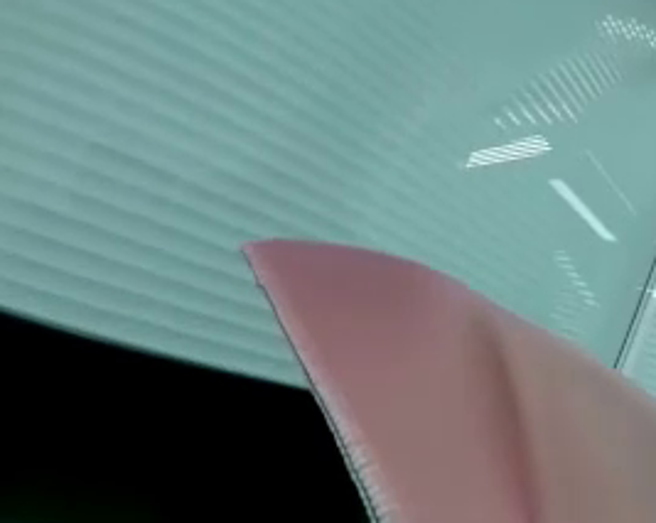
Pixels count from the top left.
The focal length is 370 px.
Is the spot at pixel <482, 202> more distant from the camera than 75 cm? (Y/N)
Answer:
N.
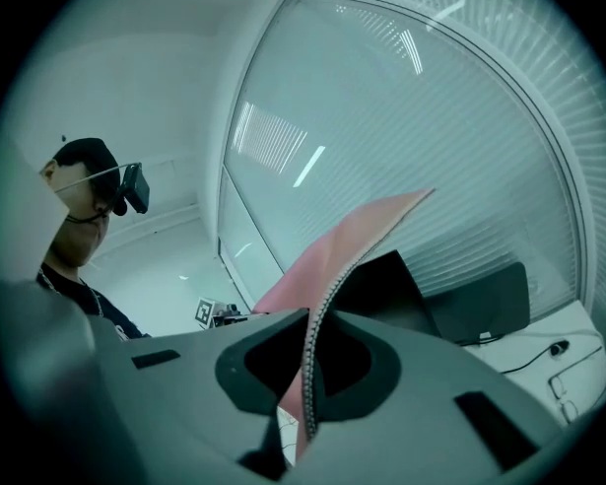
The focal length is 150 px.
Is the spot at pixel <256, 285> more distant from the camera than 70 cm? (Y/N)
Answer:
Y.
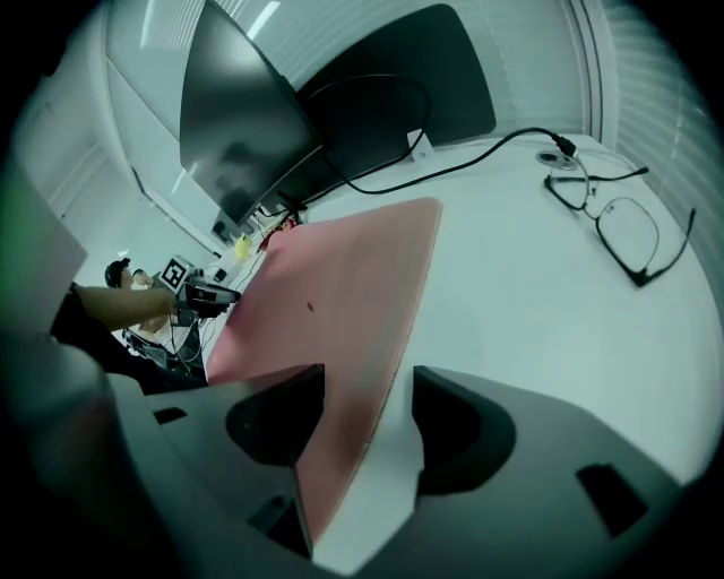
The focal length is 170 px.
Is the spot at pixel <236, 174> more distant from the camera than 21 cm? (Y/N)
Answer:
Y.
